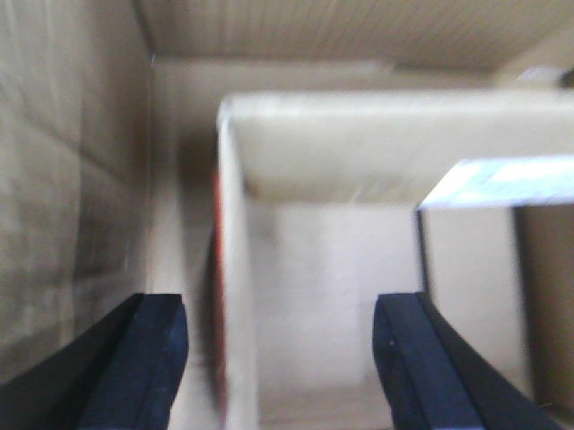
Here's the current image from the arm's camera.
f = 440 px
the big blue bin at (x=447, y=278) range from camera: not in the image
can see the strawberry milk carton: no
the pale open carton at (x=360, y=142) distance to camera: 17 centimetres
